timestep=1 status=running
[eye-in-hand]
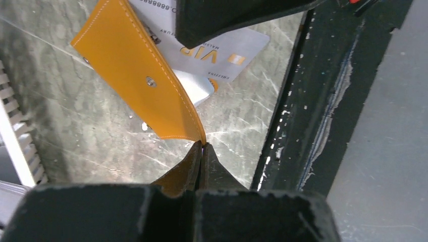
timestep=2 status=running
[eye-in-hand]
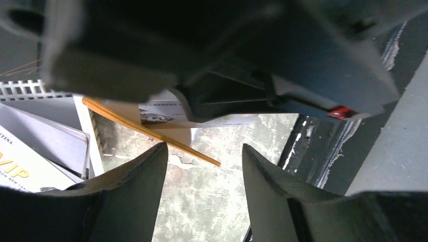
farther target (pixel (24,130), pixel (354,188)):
pixel (354,188)
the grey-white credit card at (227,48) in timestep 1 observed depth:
142 millimeters
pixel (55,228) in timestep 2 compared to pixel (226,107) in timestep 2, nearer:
pixel (55,228) in timestep 2
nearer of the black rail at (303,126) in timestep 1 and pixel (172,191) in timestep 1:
pixel (172,191) in timestep 1
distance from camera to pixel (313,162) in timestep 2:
288 millimeters
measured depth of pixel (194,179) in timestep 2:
263 millimeters
